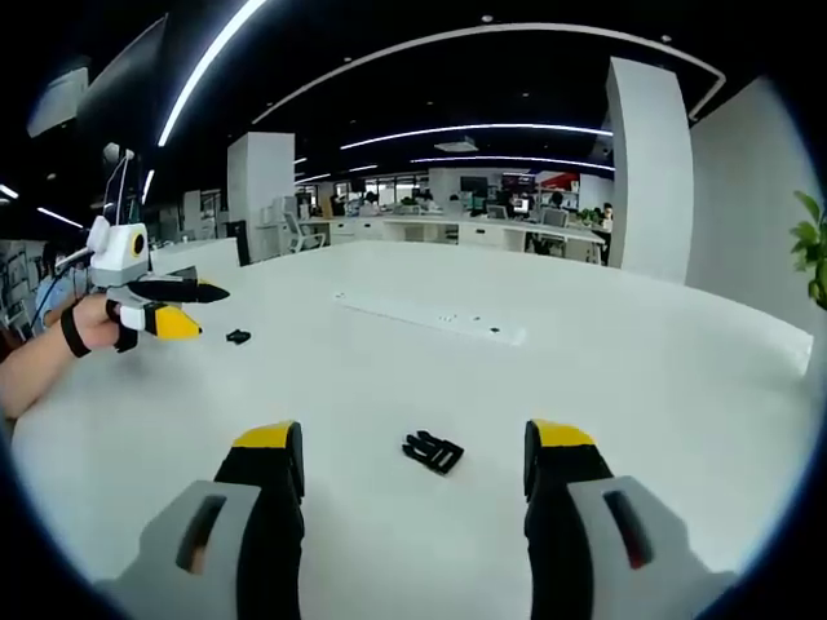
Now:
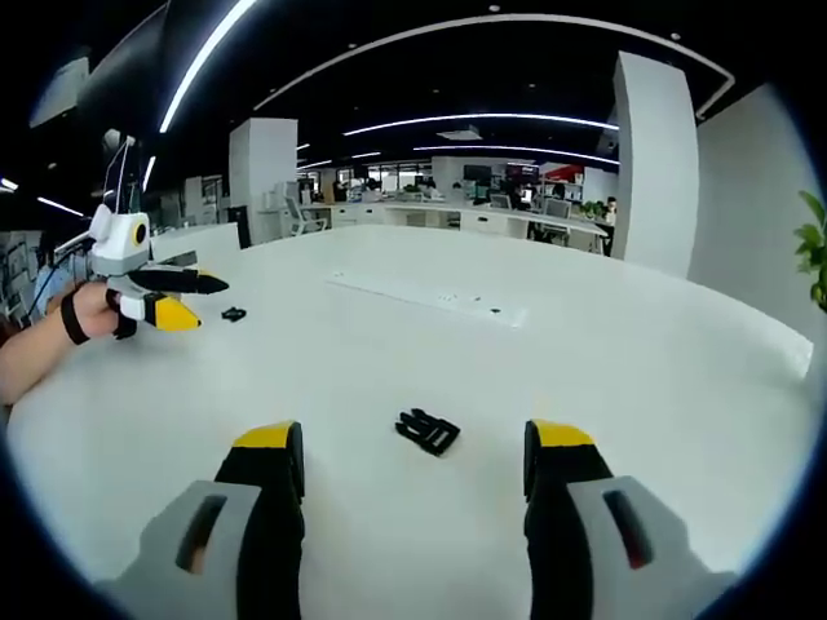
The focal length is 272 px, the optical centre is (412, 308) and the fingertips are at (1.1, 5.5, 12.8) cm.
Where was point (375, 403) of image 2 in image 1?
[380, 425]
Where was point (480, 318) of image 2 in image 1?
[479, 337]
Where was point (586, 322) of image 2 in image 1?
[584, 337]
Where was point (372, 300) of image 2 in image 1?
[373, 321]
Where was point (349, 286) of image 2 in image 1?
[351, 307]
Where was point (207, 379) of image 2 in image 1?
[212, 399]
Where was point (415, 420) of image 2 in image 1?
[421, 442]
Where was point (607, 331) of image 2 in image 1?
[605, 345]
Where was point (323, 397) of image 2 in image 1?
[326, 412]
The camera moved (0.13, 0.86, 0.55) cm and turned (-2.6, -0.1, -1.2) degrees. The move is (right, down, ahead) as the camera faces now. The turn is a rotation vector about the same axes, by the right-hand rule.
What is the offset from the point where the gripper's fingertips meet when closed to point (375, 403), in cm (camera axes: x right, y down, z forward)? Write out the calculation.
Match in image 1: (380, 425)
Lens distortion: small
Corrected for the turn = (380, 425) rotated by (2.6, 0.1, 1.2) degrees = (379, 410)
Shift in y = 410 - 403 = 7 px, too small to triangulate
Depth by eye ≈ 15.8 cm
Right of the camera ≈ -2.3 cm
Down from the camera ≈ 5.8 cm
Offset = (right, down, depth) - fingertips = (-2.3, 5.8, 15.8) - (1.1, 5.5, 12.8) = (-3.4, 0.3, 3.0) cm
If I closed now, would that point be between the fingertips? no
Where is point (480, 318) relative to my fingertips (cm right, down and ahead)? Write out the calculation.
Match in image 1: (479, 337)
Lens distortion: small
Corrected for the turn = (479, 337) rotated by (2.6, 0.1, 1.2) degrees = (479, 326)
Shift in y = 326 - 318 = 8 px, too small to triangulate
Depth by eye ≈ 26.8 cm
Right of the camera = (x - centre x) × depth / focal length = (480 - 412) × 26.8 / 272 = 6.7 cm
Down from the camera = (y - centre y) × depth / focal length = (318 - 308) × 26.8 / 272 = 1.0 cm
Offset = (right, down, depth) - fingertips = (6.7, 1.0, 26.8) - (1.1, 5.5, 12.8) = (5.6, -4.5, 14.0) cm
If I closed now, would that point be between the fingertips? no
